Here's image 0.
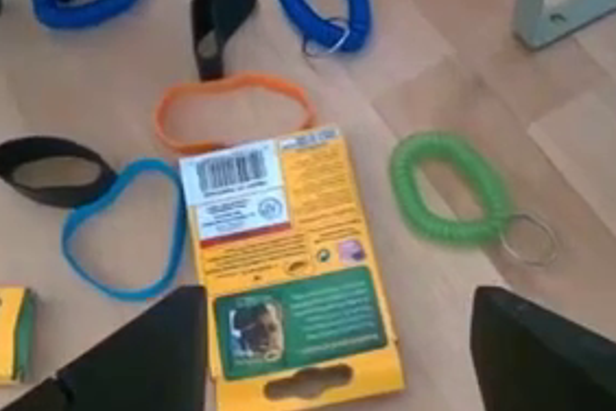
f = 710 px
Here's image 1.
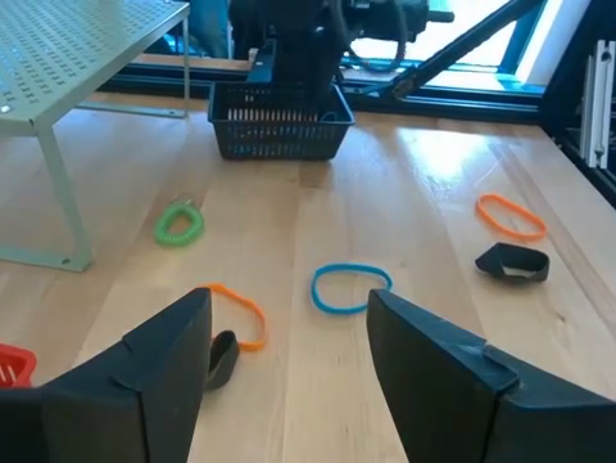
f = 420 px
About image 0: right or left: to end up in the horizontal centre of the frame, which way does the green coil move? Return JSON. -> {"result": "left"}
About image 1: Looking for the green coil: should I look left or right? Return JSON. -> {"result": "left"}
